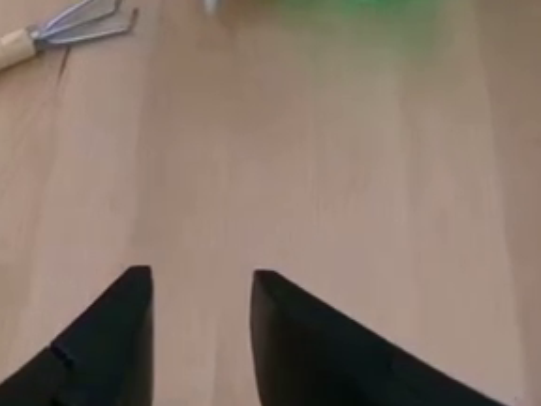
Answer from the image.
depth of the spot at pixel (106,358) (millimeters): 69
nearest to cam (the spot at pixel (53,55)|the spot at pixel (209,352)): spot at pixel (209,352)
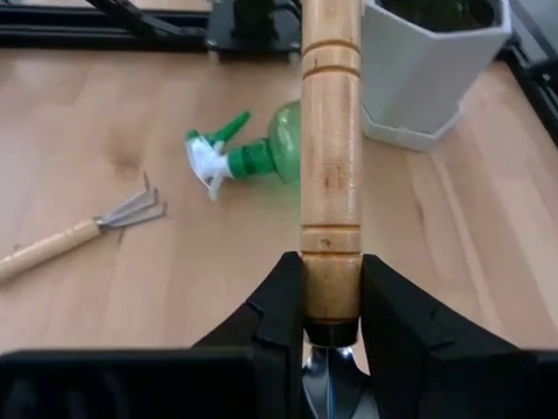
depth of the spot at pixel (74,198) (millimeters): 374
nearest to cam (the spot at pixel (55,38)|the spot at pixel (148,142)): spot at pixel (148,142)
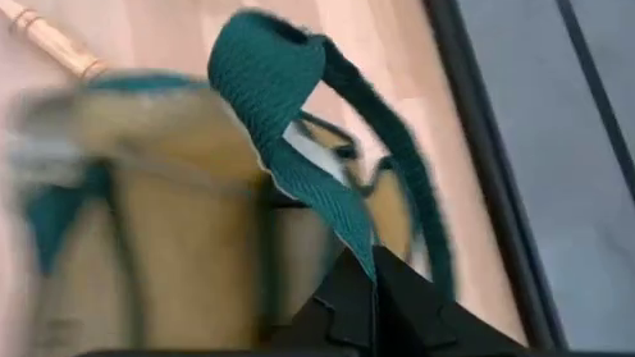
depth of the spot at pixel (414,127) (millimeters): 332
nearest to cam (the spot at pixel (417,49)|the spot at pixel (45,60)): spot at pixel (45,60)
